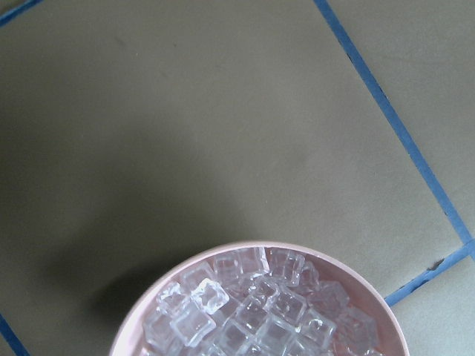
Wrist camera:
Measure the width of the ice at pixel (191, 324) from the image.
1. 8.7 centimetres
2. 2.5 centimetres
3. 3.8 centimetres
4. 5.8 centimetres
2. 2.5 centimetres
